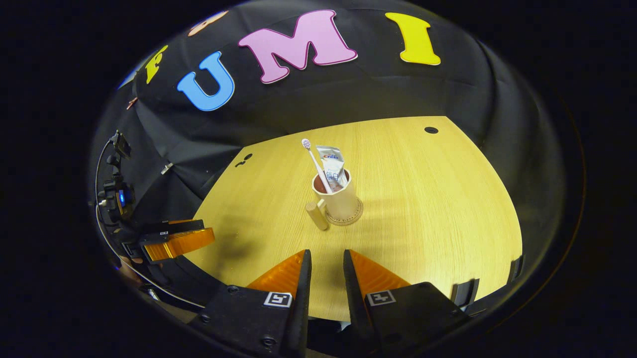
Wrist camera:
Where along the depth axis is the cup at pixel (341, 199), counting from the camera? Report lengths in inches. Approximately 11.1 in.
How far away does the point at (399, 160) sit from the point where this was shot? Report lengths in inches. Approximately 16.1 in.
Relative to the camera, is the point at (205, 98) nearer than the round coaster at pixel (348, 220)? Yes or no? No.
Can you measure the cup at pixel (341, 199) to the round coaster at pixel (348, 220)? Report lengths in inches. Approximately 3.2 in.
